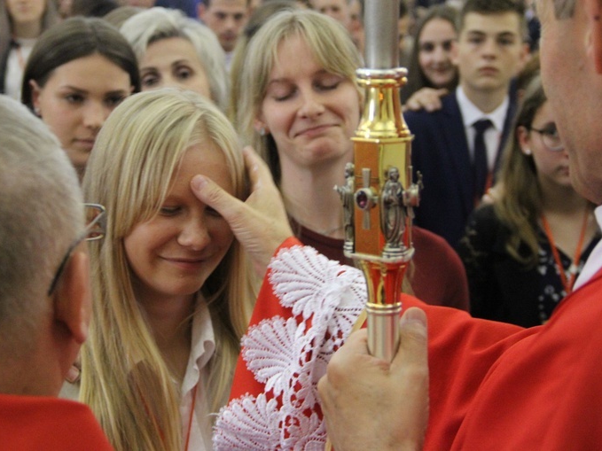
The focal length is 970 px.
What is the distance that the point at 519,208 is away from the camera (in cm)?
383

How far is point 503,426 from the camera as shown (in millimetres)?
1565

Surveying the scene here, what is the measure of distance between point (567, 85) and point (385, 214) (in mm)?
368

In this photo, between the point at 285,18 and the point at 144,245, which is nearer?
the point at 144,245

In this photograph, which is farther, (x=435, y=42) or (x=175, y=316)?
(x=435, y=42)

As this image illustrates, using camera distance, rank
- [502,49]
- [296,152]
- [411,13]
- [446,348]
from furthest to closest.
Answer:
[411,13], [502,49], [296,152], [446,348]

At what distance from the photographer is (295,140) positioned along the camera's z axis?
3.29 meters

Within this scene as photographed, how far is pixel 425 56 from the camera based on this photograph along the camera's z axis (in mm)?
5931

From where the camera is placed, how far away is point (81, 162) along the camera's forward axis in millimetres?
3639

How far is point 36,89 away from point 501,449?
9.08ft

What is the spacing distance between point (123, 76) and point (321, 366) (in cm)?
203

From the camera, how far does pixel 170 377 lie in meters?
2.39

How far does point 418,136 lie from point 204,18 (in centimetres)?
259

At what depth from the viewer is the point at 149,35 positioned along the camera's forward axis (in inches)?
178

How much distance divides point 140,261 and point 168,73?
2.28m

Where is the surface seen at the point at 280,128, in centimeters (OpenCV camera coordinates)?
(-7, -33, 330)

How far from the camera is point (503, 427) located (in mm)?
1564

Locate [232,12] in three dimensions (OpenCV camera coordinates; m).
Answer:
(-0.45, -1.41, 6.43)

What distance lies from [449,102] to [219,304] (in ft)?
8.56

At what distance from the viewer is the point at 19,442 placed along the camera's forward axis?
4.35 ft

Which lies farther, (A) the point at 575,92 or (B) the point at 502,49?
(B) the point at 502,49

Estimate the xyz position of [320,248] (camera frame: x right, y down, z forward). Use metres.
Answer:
(0.06, 0.08, 3.19)

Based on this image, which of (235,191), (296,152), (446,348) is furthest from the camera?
(296,152)
